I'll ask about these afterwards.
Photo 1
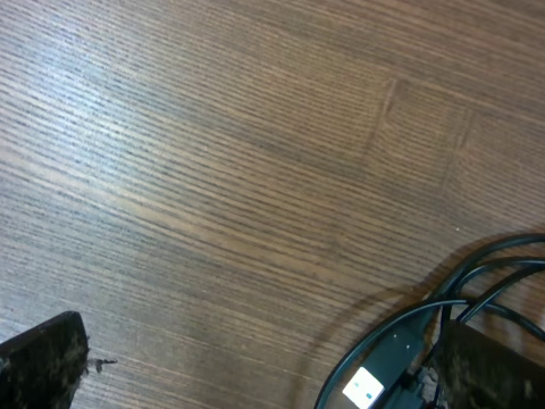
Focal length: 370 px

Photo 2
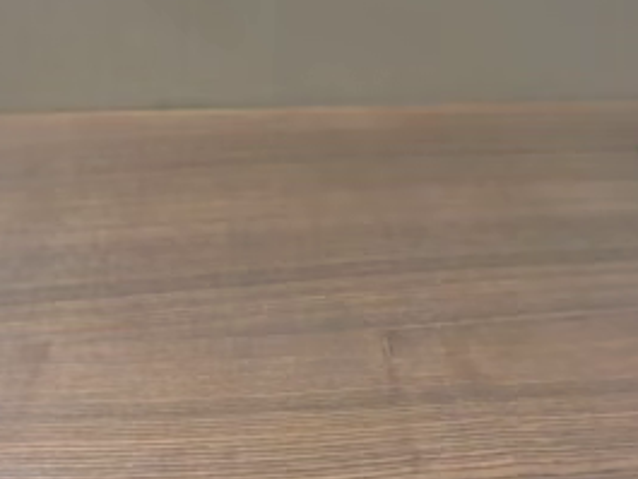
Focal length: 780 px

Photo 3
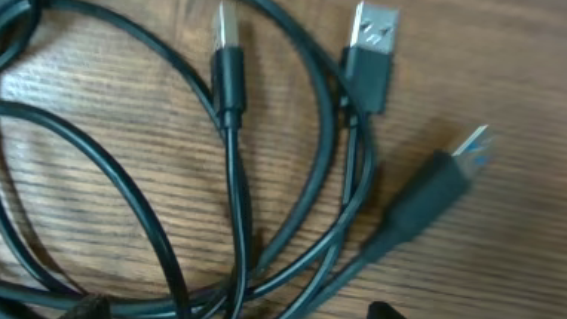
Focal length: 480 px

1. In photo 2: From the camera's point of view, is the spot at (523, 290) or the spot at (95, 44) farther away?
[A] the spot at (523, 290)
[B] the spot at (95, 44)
B
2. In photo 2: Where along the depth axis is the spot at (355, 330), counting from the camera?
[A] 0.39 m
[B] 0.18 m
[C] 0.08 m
A
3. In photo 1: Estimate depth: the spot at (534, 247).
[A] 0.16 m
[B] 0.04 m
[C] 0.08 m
A
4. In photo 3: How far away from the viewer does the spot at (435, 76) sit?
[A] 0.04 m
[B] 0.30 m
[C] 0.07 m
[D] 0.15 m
D
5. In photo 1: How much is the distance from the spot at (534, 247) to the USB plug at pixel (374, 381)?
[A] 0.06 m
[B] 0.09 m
B
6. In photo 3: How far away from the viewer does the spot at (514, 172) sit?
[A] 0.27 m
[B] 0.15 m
B
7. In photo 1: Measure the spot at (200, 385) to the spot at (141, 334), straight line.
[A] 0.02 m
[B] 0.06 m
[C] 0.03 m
C
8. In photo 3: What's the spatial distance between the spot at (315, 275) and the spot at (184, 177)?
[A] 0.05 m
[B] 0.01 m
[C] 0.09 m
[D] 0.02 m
A
